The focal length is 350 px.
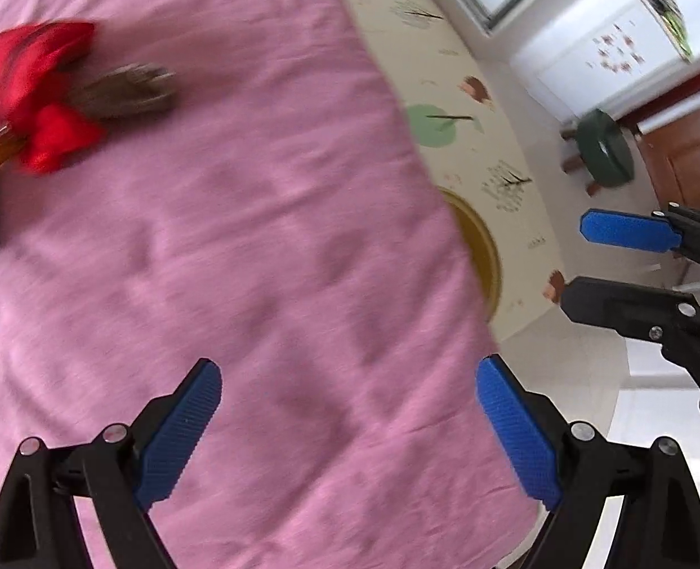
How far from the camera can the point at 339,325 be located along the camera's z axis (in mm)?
234

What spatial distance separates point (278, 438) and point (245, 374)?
0.048 m

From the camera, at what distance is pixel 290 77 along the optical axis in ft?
0.822

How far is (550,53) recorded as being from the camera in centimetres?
97.1

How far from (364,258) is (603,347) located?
140.8 centimetres

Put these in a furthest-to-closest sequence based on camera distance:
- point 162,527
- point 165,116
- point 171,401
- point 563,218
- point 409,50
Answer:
point 563,218, point 409,50, point 165,116, point 162,527, point 171,401

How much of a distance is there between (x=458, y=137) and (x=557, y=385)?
89.9cm

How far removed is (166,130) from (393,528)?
0.339m

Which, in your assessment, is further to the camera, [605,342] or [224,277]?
[605,342]

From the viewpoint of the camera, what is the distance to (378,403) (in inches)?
9.29

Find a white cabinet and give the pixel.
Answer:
(628, 38)

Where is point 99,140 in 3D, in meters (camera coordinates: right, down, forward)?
(-0.185, -0.103, 0.189)

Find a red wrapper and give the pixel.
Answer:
[30,65]

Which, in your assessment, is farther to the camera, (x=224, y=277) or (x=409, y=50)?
(x=409, y=50)

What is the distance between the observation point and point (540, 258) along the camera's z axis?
102.4cm

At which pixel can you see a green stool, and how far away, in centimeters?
(603,147), 97.4 centimeters

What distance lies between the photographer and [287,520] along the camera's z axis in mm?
196

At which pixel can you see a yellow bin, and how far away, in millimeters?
(482, 251), 630 millimeters

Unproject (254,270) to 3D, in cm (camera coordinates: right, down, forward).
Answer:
(-6.2, -0.9, 21.9)

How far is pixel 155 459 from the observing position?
67 millimetres

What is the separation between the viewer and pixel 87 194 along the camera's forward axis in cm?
18.5
